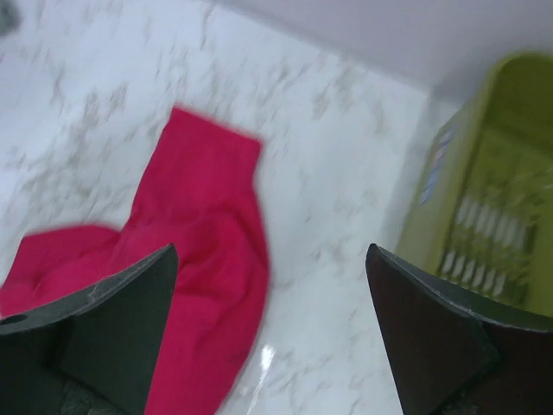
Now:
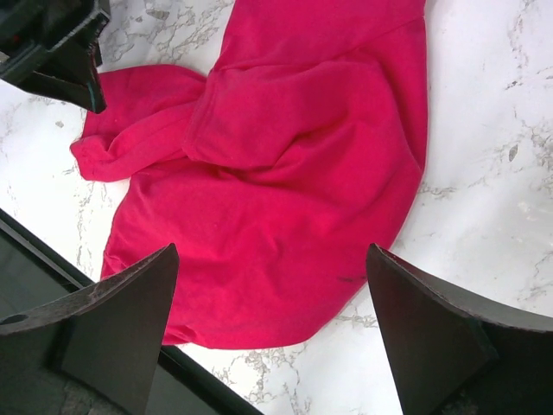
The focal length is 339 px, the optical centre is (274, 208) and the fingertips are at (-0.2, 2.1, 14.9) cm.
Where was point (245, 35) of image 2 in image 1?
[147, 203]
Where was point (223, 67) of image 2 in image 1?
[133, 223]
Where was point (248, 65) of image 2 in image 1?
[150, 221]
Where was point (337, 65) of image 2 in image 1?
[209, 217]
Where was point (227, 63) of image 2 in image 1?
[136, 220]
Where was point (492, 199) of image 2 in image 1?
[315, 286]
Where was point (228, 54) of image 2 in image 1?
[136, 215]
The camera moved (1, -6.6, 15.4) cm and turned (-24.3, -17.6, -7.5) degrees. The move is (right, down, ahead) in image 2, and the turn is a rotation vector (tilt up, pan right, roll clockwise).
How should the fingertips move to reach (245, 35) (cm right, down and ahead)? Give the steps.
Same point in image 1: (147, 203)
Lens distortion: small
Without the rotation = (147, 203) rotated by (24.3, 17.6, 7.5) degrees = (262, 43)
Parallax in x = 262 - 245 = 17 px
Pixels from centre = 262 - 274 = -12 px
Depth = (focal length * move right - pixels from centre * move ahead) / parallax = (339 * 1 - (-12) * 15.4) / 17 = (339 - (-184.8)) / 17 = 523.8 / 17 = 30.8 cm
Right of the camera ≈ -2.7 cm
Down from the camera ≈ -15.9 cm
From the fingertips = (right, down, depth) - fingertips = (-2.7, -15.9, 30.8) - (-0.2, 2.1, 14.9) = (-2.5, -18.0, 15.9) cm
Is that point where the fingertips would close? no
